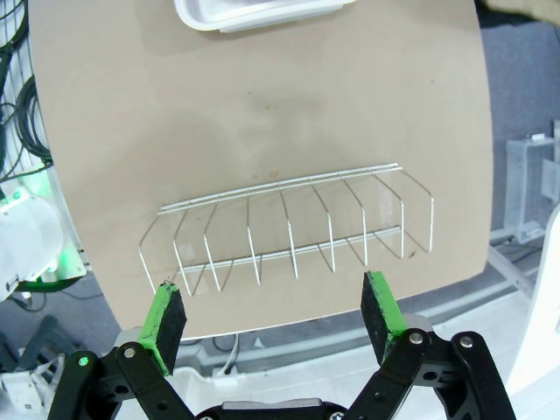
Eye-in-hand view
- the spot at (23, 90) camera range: 16 inches
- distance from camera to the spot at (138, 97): 13 inches
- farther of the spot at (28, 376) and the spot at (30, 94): The spot at (28, 376)
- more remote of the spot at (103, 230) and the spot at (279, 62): The spot at (103, 230)
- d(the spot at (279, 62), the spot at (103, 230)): 12 inches
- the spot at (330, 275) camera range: 17 inches
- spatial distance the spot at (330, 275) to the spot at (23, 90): 24 inches
